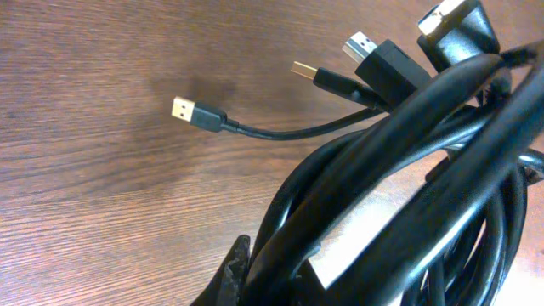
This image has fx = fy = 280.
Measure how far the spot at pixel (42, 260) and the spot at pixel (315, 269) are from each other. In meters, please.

0.191 m.

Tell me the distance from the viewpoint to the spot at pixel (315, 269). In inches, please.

9.3 in.

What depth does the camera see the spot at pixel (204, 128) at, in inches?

7.1 in.

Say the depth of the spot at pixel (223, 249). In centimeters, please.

20.1 cm.

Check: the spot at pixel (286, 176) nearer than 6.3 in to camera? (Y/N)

N.

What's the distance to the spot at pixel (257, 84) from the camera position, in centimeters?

20.8 cm.

